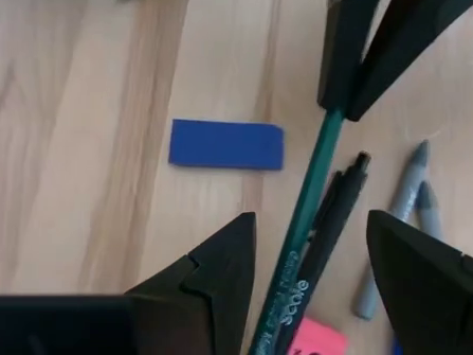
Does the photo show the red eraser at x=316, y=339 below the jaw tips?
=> Yes.
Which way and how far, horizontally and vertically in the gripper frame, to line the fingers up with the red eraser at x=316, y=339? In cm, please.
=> Shift 0.5 centimetres to the right and 5.6 centimetres down.
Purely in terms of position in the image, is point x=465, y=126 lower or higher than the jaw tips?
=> Point x=465, y=126 is higher in the image.
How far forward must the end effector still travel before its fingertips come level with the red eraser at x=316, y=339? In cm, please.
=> That'd be 0.7 centimetres.
